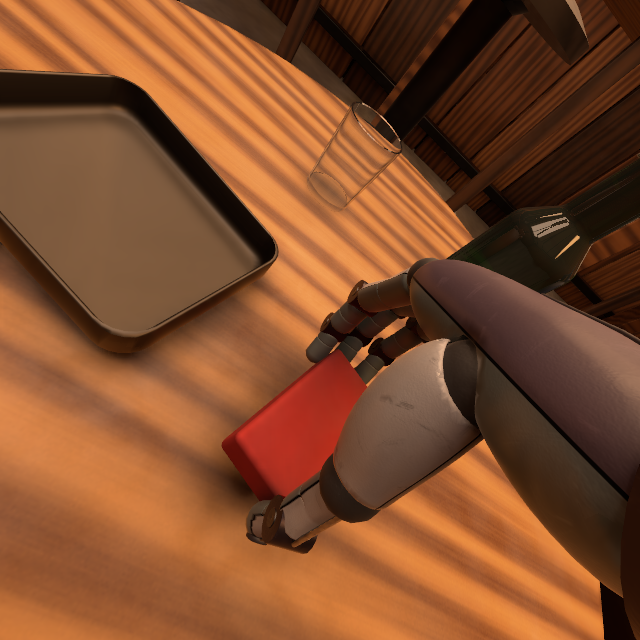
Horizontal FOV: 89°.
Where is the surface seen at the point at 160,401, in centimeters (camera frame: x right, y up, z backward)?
(-9.0, -4.6, -18.2)

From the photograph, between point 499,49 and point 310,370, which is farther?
point 499,49

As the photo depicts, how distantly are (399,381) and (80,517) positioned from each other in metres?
0.157

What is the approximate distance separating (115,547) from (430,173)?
2.516 metres

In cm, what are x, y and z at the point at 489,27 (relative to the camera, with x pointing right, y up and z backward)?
(33.5, 57.9, -64.1)

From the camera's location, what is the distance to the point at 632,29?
3.696ft

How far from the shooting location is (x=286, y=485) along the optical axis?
0.483 feet

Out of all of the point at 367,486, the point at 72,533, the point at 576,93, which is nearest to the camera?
the point at 367,486

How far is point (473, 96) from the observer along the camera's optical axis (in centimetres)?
192.1

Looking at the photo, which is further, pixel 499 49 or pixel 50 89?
pixel 499 49

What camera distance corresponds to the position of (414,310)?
11.3 centimetres

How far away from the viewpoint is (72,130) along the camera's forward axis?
0.226 m

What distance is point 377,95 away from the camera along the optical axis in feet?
6.743

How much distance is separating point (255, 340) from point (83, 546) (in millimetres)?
138

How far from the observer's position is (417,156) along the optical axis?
2242mm

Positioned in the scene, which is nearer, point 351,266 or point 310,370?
point 310,370

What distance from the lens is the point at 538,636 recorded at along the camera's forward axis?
0.849 ft

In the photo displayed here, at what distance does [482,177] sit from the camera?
1.243 metres

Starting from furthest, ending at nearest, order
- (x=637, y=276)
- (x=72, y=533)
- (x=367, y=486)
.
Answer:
1. (x=637, y=276)
2. (x=72, y=533)
3. (x=367, y=486)

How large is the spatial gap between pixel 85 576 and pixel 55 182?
215 millimetres

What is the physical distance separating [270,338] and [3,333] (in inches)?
5.71

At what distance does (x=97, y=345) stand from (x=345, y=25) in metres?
2.423

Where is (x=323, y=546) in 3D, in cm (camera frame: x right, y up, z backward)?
(0.2, -13.7, -19.6)
